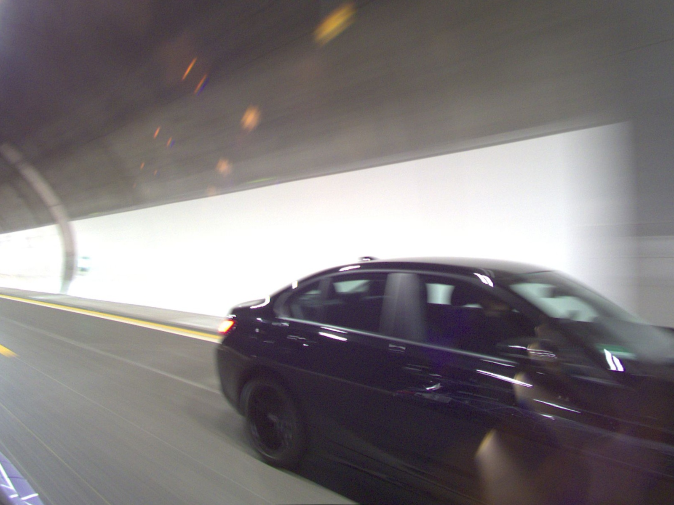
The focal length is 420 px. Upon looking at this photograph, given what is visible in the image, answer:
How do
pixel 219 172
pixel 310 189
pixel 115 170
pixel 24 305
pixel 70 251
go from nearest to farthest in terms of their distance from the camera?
1. pixel 310 189
2. pixel 219 172
3. pixel 115 170
4. pixel 24 305
5. pixel 70 251

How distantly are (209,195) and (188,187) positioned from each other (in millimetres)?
886

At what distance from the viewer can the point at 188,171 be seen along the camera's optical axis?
10685 millimetres

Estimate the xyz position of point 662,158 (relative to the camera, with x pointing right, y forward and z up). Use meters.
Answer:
(3.79, 4.98, 1.07)

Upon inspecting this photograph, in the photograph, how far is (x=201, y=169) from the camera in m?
10.4

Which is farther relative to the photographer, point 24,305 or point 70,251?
point 70,251

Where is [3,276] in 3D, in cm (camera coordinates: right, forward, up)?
(-1946, 2408, -134)

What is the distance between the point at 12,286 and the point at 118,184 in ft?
47.9

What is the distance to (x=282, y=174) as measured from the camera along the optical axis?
886 centimetres

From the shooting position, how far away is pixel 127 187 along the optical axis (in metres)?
13.0

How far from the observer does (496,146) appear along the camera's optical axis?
6.07 m

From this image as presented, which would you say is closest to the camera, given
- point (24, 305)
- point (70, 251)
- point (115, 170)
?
point (115, 170)

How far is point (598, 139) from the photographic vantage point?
17.4 feet

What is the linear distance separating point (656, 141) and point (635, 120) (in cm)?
33

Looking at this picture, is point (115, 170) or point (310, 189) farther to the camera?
point (115, 170)

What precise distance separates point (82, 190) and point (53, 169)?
4.84 feet

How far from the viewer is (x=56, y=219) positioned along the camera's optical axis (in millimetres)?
17779

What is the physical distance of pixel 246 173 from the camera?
9.42 m

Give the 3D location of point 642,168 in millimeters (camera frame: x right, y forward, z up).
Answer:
(3623, 5066, 974)

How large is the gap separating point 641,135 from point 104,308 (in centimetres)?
1341

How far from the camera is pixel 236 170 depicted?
9.61 meters

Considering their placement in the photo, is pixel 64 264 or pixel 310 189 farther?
pixel 64 264

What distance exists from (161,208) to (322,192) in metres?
6.34
